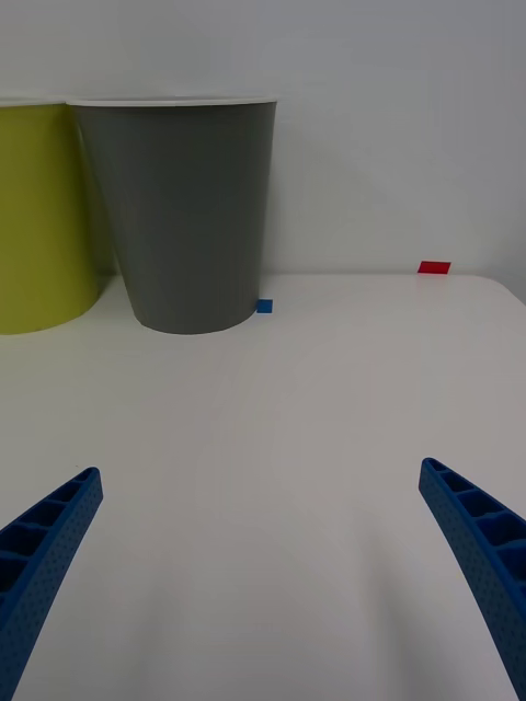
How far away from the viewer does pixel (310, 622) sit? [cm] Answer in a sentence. Pixel (310, 622) sits 22.2 cm from the camera.
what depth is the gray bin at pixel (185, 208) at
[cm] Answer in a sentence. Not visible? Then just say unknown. The estimated depth of the gray bin at pixel (185, 208) from the camera is 39.8 cm.
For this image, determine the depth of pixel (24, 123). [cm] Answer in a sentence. Relative to the camera, pixel (24, 123) sits at a depth of 38.1 cm.
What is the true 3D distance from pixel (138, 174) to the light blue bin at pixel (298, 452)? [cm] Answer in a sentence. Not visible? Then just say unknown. unknown
